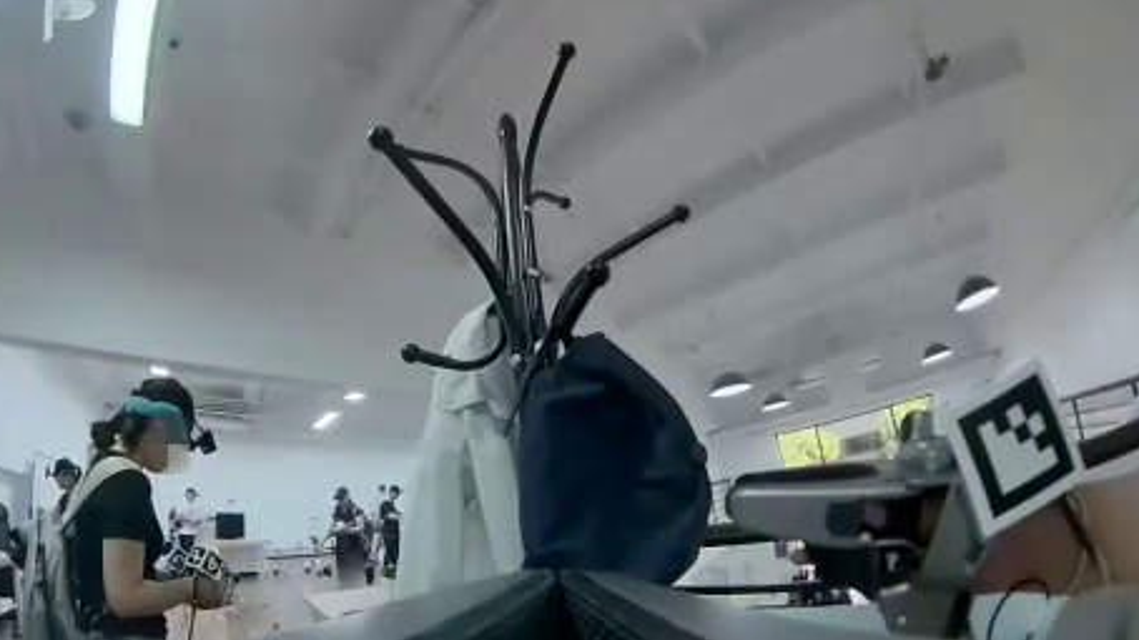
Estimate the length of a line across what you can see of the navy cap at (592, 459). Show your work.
Actual span: about 13.3 cm
Endpoints: (520, 459), (706, 459)
Apparent span = 706 - 520 = 186 px
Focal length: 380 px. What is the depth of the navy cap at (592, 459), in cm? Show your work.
Distance = focal length * actual span / apparent span = 380 * 13.3 / 186 = 27.2 cm
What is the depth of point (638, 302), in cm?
484.4
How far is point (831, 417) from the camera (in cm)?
549.7
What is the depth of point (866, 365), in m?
5.233
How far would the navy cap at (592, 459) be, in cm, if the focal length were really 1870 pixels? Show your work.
Distance = focal length * actual span / apparent span = 1870 * 13.3 / 186 = 133.7 cm
